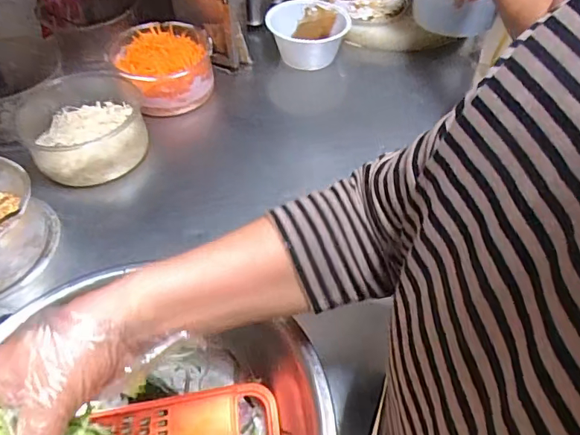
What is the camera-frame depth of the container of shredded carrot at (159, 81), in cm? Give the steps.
Edges: (109, 60), (211, 60)
Actual size across the line of sight ≈ 18.2 cm
Size in pixels = 211 − 109 = 102 px
Focal length ≈ 460 px
Depth = focal length × actual size ÷ size in pixels = 460 × 18.2 ÷ 102 = 82.1 cm
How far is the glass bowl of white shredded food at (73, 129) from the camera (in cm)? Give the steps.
Edges: (15, 129), (147, 129)
Actual size across the line of sight ≈ 20.3 cm
Size in pixels = 147 − 15 = 132 px
Depth = focal length × actual size ÷ size in pixels = 460 × 20.3 ÷ 132 = 70.7 cm
